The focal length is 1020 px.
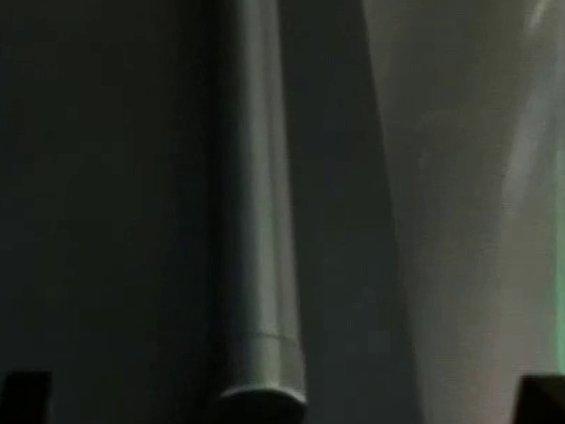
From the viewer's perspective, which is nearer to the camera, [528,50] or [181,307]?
[181,307]

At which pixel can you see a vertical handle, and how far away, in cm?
(256, 102), 21.3 cm

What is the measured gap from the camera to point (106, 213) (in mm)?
226

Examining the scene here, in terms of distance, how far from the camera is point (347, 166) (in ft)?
0.831

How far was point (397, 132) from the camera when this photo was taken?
331 millimetres

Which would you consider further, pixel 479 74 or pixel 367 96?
pixel 479 74

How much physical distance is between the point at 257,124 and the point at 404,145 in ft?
0.420

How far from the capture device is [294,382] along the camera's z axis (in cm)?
17.3

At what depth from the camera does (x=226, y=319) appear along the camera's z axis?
0.587 feet

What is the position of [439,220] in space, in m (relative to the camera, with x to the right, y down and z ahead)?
(0.044, 0.003, 0.312)

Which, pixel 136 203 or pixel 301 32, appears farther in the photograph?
pixel 301 32

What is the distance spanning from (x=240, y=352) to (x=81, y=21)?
12.4cm

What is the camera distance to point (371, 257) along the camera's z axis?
0.778 ft

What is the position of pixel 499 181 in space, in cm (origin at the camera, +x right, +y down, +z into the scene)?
(6.5, -0.9, 33.4)

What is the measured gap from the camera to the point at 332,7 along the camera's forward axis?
290mm

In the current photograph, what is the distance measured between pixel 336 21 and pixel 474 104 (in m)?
0.085

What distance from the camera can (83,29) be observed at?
26.2 centimetres

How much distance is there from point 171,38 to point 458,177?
10.8 centimetres
